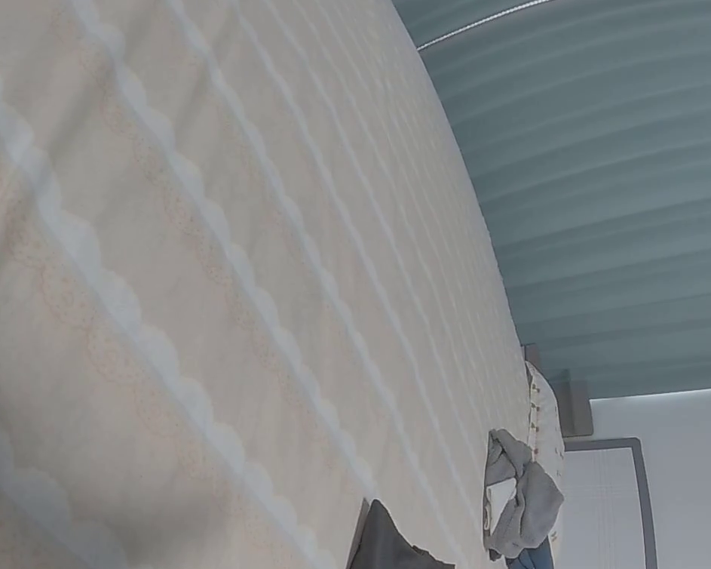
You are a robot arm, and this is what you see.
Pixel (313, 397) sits 23.8 centimetres from the camera.
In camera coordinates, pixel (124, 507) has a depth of 11.1 centimetres.
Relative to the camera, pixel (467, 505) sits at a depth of 49.5 centimetres.
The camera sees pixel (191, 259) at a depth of 18.3 centimetres.
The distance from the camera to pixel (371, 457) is 28.3 centimetres.
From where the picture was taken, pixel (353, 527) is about 24.0 centimetres away.
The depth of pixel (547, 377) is 184.7 centimetres.
